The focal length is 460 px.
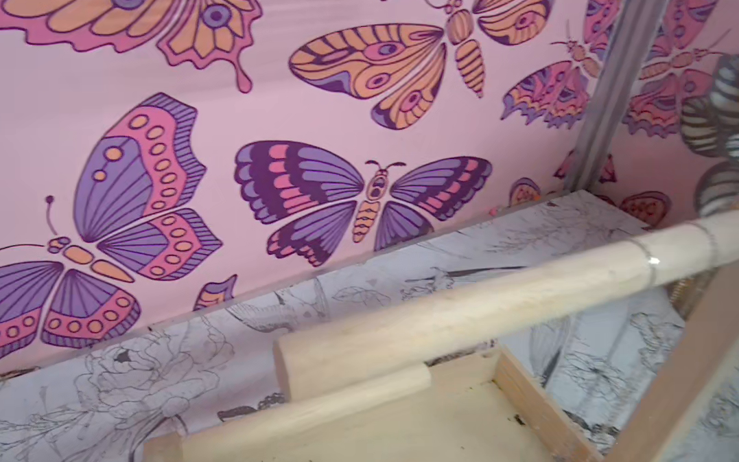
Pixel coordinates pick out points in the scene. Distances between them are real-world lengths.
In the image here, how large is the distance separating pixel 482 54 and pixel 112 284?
1.564 feet

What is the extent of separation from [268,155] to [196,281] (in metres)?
0.150

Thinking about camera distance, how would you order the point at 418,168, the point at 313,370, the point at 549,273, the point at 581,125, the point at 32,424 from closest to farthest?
1. the point at 313,370
2. the point at 549,273
3. the point at 32,424
4. the point at 418,168
5. the point at 581,125

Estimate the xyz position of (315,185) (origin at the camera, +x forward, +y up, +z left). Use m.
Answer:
(0.520, 0.047, 0.065)

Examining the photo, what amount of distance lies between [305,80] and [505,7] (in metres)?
0.260

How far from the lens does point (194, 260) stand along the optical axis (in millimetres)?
472

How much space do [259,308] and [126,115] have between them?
21.9 cm

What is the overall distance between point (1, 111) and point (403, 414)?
0.391 meters

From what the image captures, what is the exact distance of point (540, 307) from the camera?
150mm

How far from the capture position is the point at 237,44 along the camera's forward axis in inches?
16.04

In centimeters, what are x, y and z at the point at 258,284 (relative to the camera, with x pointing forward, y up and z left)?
(53.3, -6.0, 13.4)

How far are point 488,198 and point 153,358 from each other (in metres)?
0.498

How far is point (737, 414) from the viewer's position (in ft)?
1.436

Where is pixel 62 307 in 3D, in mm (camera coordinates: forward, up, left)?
(416, -70, 298)

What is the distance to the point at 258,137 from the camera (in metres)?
0.457

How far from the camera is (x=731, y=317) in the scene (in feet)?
0.789

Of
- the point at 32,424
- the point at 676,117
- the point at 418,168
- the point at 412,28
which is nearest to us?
the point at 32,424

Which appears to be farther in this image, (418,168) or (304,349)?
(418,168)

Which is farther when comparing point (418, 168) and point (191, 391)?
point (418, 168)

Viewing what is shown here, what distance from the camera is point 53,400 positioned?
0.369 m

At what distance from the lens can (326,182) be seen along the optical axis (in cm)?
52.7

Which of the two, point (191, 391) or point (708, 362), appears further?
point (191, 391)

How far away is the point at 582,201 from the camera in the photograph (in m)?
0.736
